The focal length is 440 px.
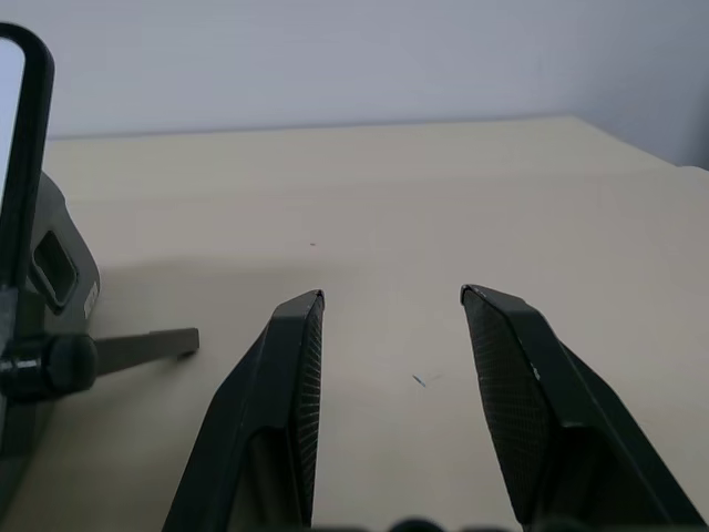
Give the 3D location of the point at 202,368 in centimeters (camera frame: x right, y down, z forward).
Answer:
(-6.5, 4.6, 19.5)

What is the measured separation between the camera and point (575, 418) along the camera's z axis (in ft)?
0.20

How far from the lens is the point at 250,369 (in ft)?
0.23

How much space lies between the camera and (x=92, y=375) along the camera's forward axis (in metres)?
0.10

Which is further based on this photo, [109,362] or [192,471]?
[109,362]

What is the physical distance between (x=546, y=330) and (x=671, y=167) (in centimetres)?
43.1

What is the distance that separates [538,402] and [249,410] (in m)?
0.04

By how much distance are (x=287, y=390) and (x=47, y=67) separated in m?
0.12

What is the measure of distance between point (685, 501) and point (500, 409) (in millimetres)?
28

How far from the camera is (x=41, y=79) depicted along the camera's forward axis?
0.386 feet

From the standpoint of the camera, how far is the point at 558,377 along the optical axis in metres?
0.07

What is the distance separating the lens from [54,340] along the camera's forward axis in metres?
0.09

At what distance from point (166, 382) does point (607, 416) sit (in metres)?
0.17

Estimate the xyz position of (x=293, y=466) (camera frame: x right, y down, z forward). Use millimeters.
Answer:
(-8, 29, 63)

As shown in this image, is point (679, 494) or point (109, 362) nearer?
point (679, 494)

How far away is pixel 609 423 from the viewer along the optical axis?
6.1cm

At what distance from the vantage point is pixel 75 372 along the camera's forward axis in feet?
0.30

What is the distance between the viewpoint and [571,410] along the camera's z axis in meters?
0.06

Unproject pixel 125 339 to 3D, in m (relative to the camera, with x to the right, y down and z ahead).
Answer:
(-0.069, 0.023, 0.135)
